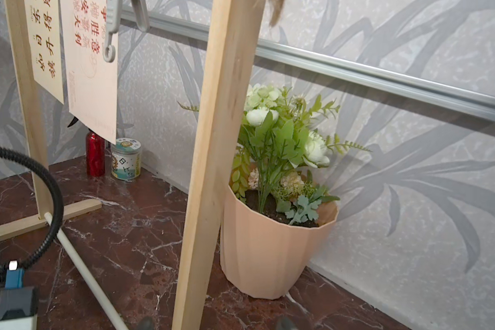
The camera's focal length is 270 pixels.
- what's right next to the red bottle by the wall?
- a small round tin
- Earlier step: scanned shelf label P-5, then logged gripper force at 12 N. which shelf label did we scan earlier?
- The scanned shelf label was P-5.
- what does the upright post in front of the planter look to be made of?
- It looks like light, unfinished wood.
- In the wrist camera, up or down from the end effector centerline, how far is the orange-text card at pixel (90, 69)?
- up by 0.055m
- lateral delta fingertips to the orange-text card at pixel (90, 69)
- left by 0.123m
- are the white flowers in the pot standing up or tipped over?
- standing upright
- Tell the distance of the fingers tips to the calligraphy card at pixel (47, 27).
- roughly 0.362m
